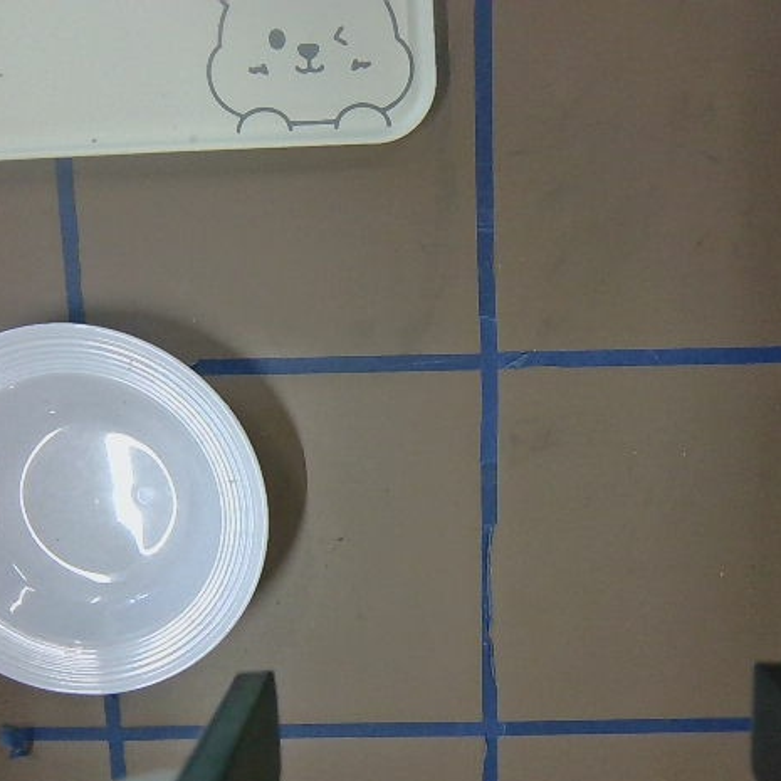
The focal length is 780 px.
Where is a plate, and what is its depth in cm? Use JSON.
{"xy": [81, 529], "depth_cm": 48.3}
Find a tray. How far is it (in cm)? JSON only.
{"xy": [81, 86], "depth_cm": 44.5}
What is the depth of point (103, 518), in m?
0.482
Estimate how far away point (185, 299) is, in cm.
46.6
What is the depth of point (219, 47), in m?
0.440
